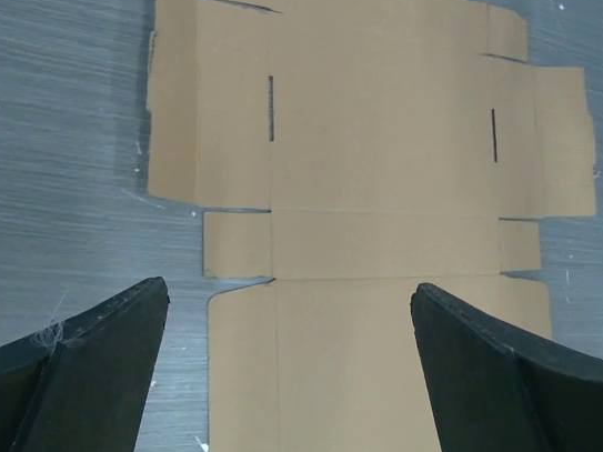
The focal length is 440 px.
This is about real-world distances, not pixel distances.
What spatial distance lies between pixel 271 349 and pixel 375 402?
0.12 metres

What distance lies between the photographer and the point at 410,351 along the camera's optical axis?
417 millimetres

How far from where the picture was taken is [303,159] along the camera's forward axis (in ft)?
1.30

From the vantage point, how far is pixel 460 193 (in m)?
0.46

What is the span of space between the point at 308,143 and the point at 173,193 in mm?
134

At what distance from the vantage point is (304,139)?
0.40m

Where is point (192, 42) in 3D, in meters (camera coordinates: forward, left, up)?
(0.364, 0.092, 0.154)

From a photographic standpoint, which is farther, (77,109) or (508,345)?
(77,109)

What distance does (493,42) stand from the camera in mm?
496

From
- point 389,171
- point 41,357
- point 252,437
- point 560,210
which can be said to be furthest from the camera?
point 560,210

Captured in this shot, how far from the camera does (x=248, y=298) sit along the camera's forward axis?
364 millimetres

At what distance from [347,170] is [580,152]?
322mm

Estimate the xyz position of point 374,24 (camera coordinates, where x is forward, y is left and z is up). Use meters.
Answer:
(0.438, -0.073, 0.201)

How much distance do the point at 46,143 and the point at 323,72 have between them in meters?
0.25

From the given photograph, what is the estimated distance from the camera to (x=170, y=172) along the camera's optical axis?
325mm

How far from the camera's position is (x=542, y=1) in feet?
1.74

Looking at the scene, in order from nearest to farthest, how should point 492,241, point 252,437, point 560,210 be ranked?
1. point 252,437
2. point 492,241
3. point 560,210

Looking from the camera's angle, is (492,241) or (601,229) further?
(601,229)

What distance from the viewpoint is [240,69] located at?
382 millimetres

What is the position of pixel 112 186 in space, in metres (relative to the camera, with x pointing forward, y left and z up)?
(0.334, 0.147, 0.031)

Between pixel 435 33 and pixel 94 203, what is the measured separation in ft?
1.25

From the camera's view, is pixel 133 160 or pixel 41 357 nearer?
pixel 41 357

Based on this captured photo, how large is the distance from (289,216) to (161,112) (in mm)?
136
